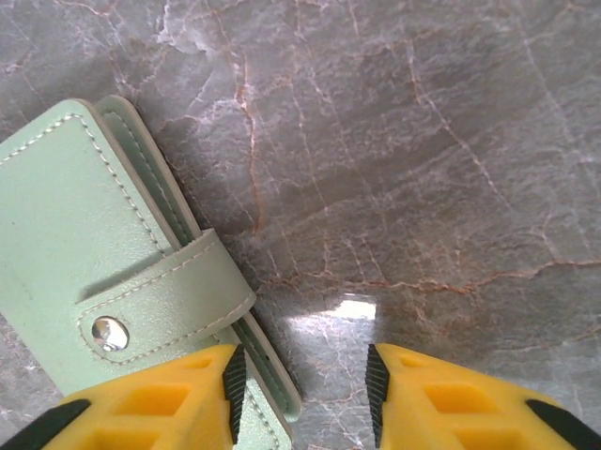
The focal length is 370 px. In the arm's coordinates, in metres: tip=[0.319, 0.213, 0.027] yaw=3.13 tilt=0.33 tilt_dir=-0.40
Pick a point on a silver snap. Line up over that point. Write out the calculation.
Silver snap: at (109, 333)
Going straight down, the gripper lands at: (317, 335)
Offset right in the image ≈ -0.048 m
Offset up in the image ≈ 0.006 m
Image right, in the arm's axes = (cos(yaw), sin(yaw)) = (cos(3.13), sin(3.13)) = (-1.000, 0.012)
Image up, in the arm's axes = (-sin(yaw), cos(yaw)) = (-0.012, -1.000)
Move = offset right × image right + offset up × image up = -0.048 × (-1.000, 0.012) + 0.006 × (-0.012, -1.000) = (0.048, -0.007) m
New position = tip + move = (0.319, 0.213) + (0.048, -0.007) = (0.367, 0.206) m
Distance to move = √(0.048² + (-0.007)²) = 0.049 m
Lined up before the move (within 0.02 m)? 0.049 ≥ 0.02, so no
